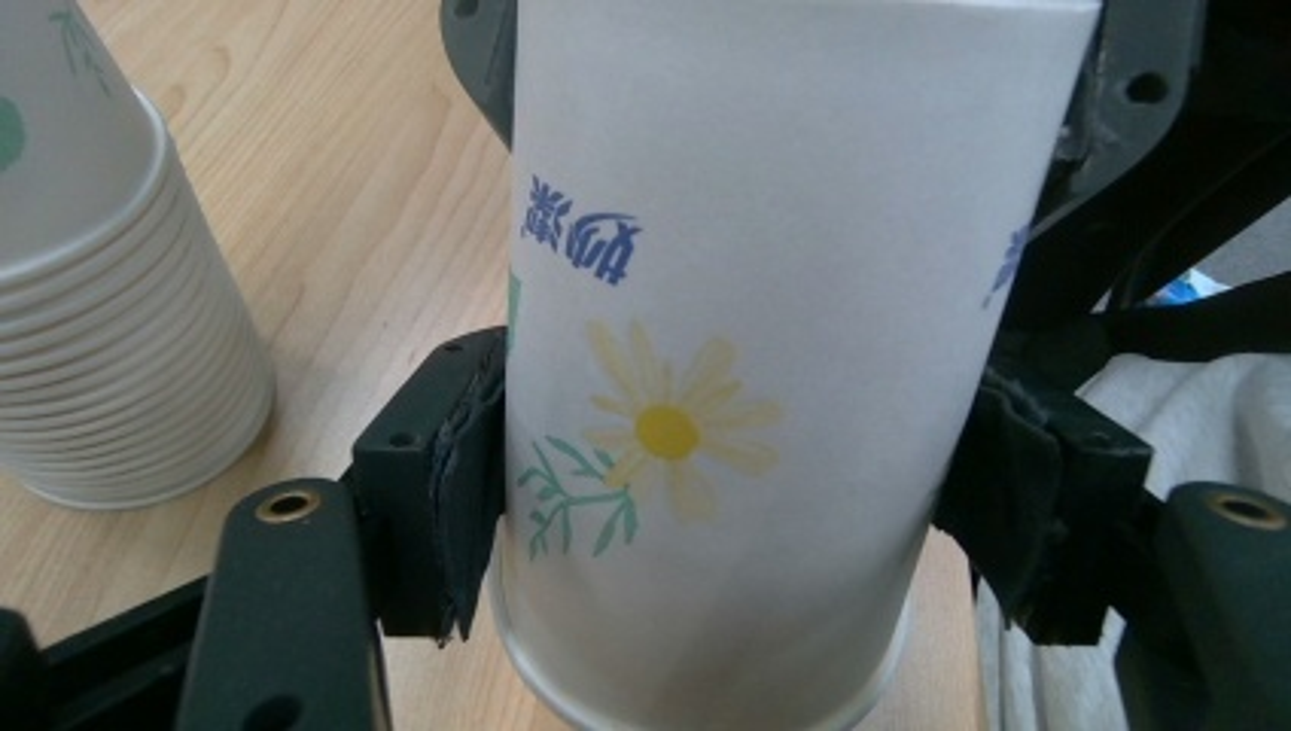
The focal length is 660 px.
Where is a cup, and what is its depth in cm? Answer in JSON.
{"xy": [780, 159], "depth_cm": 5.3}
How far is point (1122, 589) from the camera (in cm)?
7.0
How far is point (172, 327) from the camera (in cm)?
15.5
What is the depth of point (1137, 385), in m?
0.27
